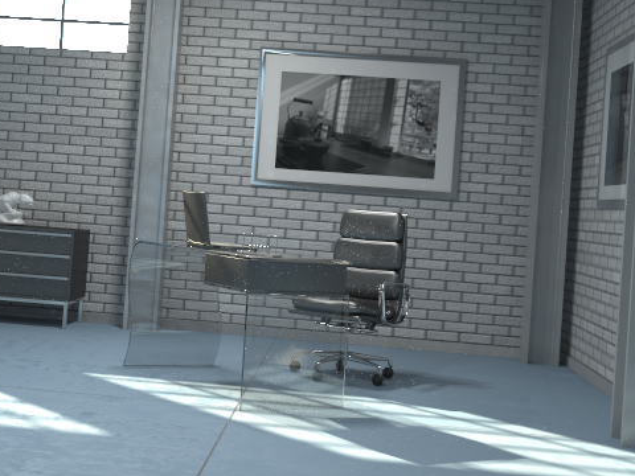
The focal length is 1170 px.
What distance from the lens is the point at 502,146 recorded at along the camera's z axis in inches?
335

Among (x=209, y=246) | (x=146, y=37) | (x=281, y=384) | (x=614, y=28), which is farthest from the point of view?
(x=146, y=37)

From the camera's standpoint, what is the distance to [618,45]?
7.26 m

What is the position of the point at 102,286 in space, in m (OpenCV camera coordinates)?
(-1.59, 0.36, 8.61)

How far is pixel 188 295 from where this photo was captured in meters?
6.79

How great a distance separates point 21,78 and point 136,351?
295 centimetres

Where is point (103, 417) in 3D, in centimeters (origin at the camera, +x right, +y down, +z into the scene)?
(-92, 77, 507)

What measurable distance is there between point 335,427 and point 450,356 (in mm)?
3155

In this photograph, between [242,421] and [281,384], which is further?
[281,384]

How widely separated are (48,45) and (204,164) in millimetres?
1546

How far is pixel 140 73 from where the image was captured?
8558 mm

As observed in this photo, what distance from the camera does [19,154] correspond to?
8.59 metres

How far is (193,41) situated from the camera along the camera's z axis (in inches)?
336

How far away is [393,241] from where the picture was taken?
22.8 ft

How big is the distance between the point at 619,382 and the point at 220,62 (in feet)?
13.5

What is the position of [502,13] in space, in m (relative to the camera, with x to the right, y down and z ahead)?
(1.33, -1.62, 8.49)

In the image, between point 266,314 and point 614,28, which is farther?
point 614,28

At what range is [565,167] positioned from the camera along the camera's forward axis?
8.27 metres

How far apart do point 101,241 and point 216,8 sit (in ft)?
6.29

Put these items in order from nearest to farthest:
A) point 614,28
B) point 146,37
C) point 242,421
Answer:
point 242,421
point 614,28
point 146,37

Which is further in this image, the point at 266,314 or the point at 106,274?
the point at 106,274

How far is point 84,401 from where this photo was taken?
540 cm

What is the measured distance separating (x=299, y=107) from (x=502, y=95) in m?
1.45
